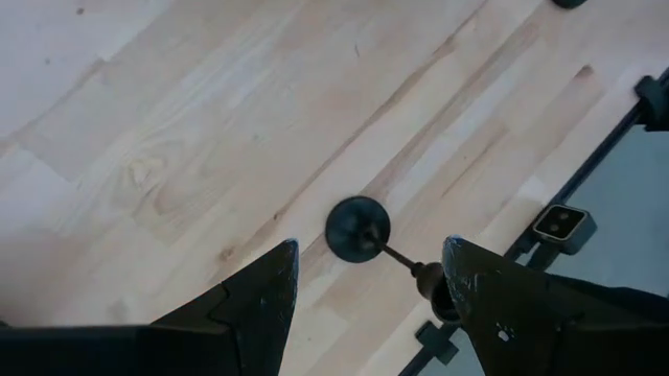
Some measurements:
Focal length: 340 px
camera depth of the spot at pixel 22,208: 0.267 meters
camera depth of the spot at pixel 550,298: 0.065 meters
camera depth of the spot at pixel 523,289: 0.069 meters
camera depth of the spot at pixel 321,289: 0.342 meters
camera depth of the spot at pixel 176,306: 0.305 meters
